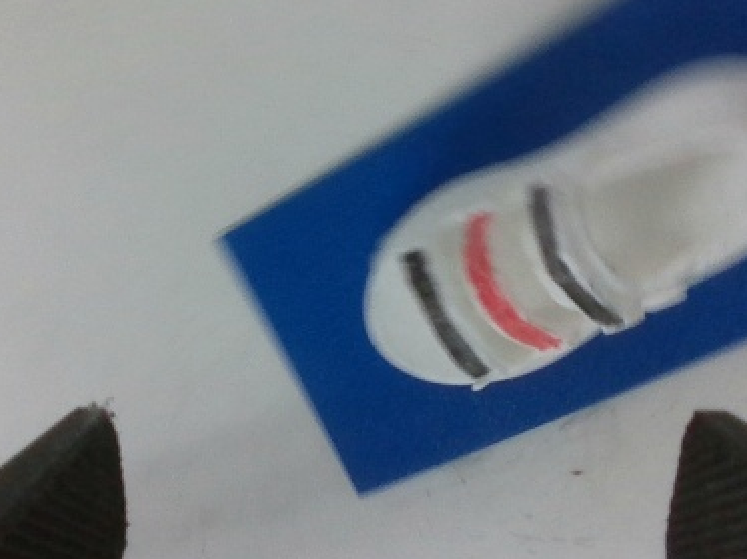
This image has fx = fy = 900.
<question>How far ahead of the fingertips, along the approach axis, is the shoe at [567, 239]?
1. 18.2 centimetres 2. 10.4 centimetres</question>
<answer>2</answer>
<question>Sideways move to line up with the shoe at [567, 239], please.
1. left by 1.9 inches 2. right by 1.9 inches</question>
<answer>2</answer>
